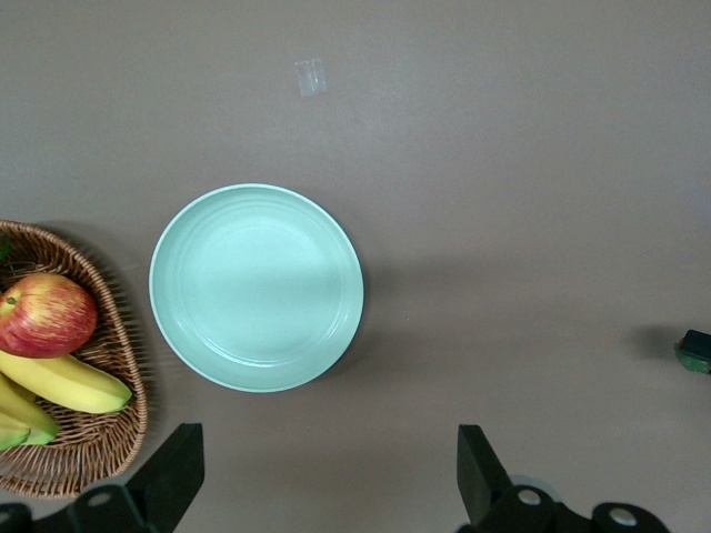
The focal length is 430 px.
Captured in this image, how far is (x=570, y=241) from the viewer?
410 millimetres

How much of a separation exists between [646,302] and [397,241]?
0.25 meters

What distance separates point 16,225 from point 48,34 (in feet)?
0.56

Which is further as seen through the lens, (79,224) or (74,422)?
(74,422)

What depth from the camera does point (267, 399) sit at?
443 mm

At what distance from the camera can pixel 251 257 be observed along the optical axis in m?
0.41

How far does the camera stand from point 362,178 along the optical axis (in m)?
0.40

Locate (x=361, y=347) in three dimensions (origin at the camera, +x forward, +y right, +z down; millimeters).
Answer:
(432, 3, 76)

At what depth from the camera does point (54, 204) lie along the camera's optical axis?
0.41 metres

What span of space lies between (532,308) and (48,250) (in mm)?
461

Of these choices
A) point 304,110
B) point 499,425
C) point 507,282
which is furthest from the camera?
point 499,425

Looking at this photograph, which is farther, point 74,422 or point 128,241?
point 74,422

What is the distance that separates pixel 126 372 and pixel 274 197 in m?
0.22

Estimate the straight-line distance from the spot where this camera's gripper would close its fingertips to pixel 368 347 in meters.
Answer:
0.27

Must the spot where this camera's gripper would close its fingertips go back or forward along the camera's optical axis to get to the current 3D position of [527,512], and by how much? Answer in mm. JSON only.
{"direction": "back", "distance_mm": 66}

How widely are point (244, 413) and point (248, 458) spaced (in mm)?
52

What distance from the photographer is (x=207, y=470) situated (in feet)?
1.51

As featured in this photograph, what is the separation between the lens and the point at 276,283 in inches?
16.34

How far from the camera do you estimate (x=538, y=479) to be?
459mm

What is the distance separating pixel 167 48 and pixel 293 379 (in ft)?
1.07

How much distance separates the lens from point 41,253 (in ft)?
1.31

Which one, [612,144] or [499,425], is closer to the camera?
[612,144]

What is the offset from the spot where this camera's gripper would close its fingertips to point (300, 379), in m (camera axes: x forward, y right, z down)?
(0.255, -0.047, 0.043)

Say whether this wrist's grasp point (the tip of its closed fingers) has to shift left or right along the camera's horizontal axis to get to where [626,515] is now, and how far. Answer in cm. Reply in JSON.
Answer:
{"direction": "right", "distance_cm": 6.9}

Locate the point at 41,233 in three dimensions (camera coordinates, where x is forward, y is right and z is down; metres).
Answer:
(0.374, -0.278, -0.033)

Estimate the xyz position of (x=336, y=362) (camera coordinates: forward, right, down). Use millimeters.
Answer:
(435, -23, 92)

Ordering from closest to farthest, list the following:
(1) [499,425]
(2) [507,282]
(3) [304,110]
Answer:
(3) [304,110], (2) [507,282], (1) [499,425]
